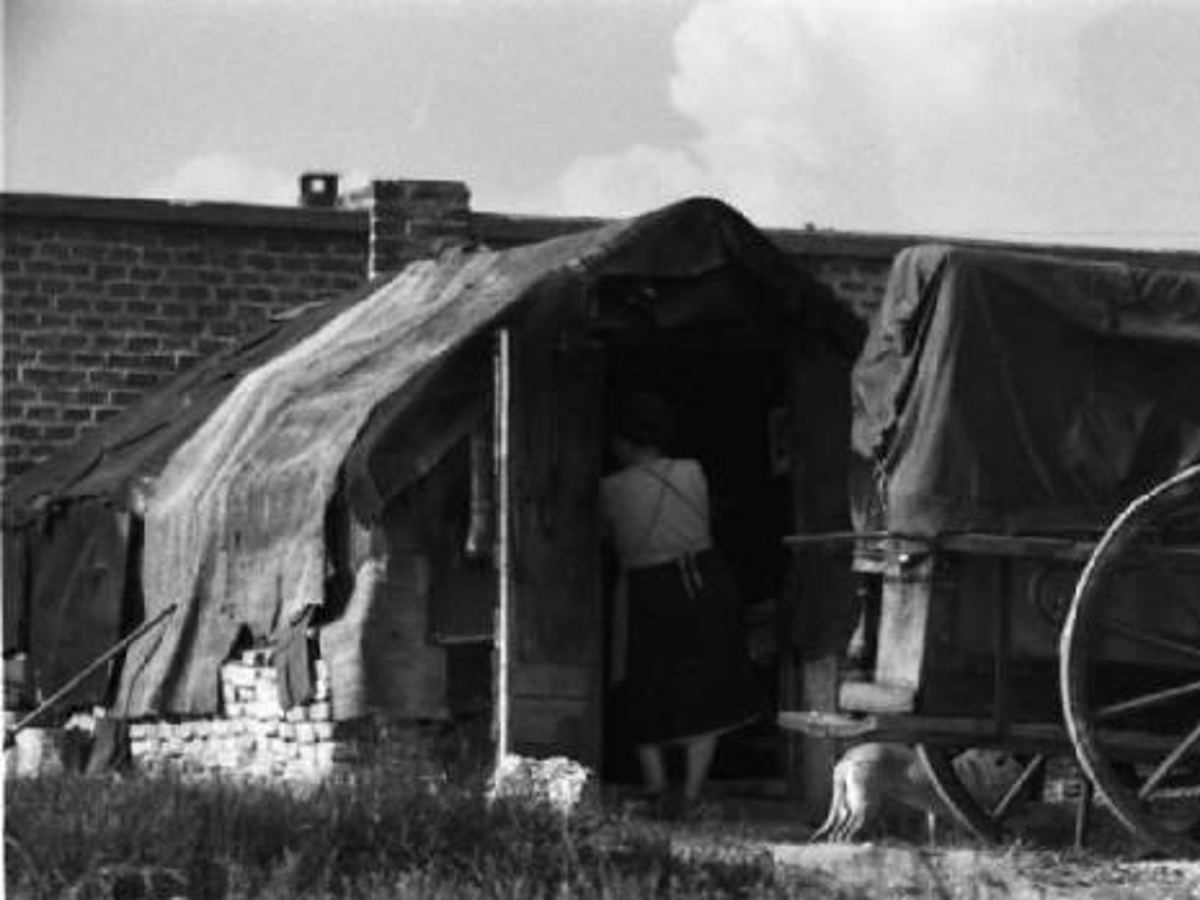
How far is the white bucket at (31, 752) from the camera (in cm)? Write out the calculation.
Endpoints: (6, 752), (61, 752)
Actual size ~ 29.4 cm
Apparent size = 61 - 6 = 55 px
Focal length ~ 3260 px
Depth = focal length * actual size / apparent size = 3260 * 29.4 / 55 = 1742.6 cm
